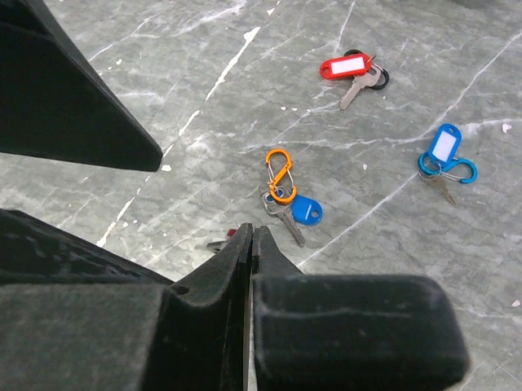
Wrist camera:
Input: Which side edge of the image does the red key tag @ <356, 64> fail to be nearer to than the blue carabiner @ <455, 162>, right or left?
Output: Right.
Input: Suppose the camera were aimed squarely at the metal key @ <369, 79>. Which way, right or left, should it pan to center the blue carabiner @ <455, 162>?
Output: Right.
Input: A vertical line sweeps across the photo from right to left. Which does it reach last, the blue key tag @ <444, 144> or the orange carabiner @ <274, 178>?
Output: The orange carabiner.
